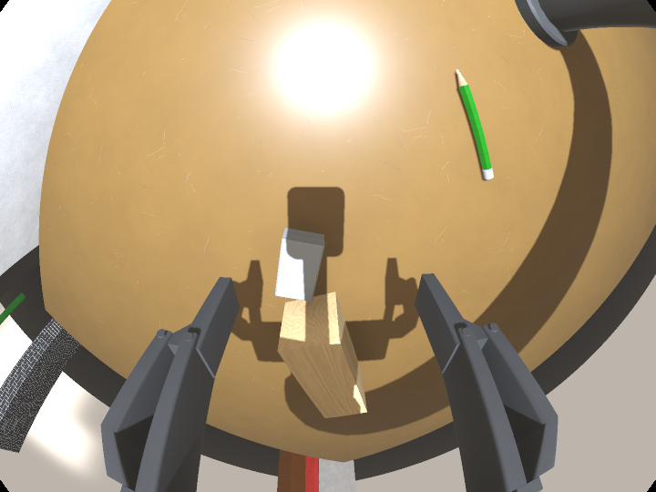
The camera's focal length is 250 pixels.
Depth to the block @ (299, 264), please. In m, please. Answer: 0.208 m
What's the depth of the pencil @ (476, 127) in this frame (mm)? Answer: 169 mm
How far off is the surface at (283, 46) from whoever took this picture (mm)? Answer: 147 mm
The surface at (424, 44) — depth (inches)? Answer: 5.7 in
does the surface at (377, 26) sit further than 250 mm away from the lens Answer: no
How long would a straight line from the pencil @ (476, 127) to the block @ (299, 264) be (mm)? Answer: 192 mm
